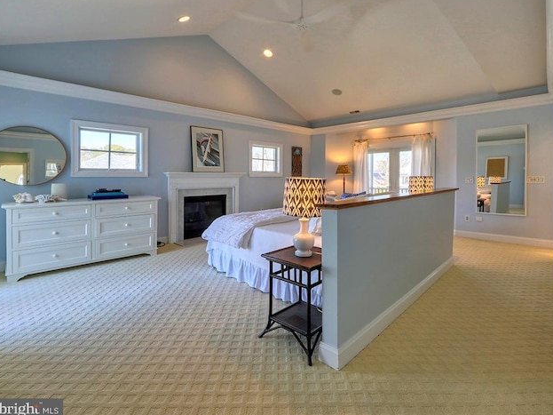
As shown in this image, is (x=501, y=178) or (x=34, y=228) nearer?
(x=34, y=228)

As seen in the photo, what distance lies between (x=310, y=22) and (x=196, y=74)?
2827mm

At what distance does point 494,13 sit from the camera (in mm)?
3419

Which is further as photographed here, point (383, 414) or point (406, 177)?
point (406, 177)

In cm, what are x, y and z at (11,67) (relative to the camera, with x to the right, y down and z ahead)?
(-334, -176, 371)

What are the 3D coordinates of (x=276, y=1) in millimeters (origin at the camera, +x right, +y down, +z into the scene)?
(0, -3158, 4481)

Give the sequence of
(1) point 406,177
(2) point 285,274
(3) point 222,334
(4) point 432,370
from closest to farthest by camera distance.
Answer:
(4) point 432,370
(3) point 222,334
(2) point 285,274
(1) point 406,177

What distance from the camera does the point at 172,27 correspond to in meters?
4.66

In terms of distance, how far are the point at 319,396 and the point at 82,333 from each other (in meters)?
1.85

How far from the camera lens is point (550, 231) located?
4846 mm

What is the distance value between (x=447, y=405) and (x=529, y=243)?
16.2 feet

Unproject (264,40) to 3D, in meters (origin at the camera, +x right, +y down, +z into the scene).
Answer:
(-0.23, -3.07, 5.37)

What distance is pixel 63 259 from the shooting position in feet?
12.0

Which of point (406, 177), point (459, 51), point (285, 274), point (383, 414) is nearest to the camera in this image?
point (383, 414)

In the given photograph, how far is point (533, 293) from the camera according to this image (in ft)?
9.87

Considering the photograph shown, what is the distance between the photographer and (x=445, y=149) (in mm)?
6196

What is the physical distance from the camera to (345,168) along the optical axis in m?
7.54

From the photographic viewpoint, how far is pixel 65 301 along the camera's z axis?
9.28ft

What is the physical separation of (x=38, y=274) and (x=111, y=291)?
124cm

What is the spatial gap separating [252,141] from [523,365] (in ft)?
18.7

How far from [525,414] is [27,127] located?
546 cm

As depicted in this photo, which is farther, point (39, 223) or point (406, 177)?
point (406, 177)

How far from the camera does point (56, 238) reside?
11.8 ft
